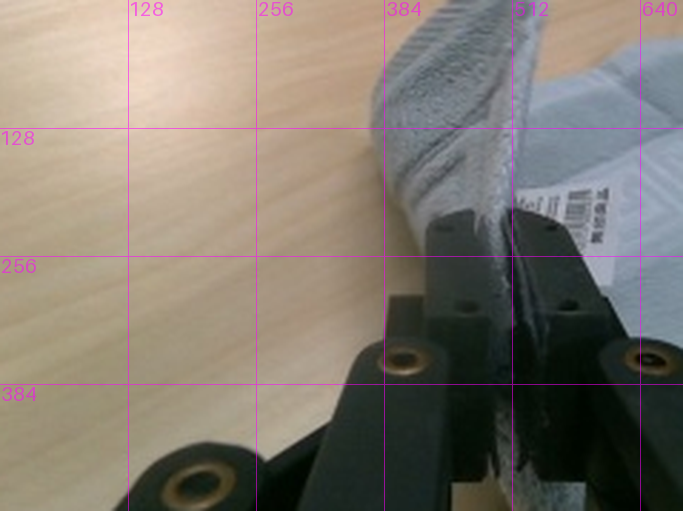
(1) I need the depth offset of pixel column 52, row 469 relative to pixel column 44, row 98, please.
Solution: -7.3 centimetres
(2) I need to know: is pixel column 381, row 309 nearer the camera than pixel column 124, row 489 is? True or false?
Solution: false
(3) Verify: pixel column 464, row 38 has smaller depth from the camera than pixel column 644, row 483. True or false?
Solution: false
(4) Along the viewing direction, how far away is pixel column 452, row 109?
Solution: 17.2 centimetres
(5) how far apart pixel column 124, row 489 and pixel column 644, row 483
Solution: 13.1 centimetres
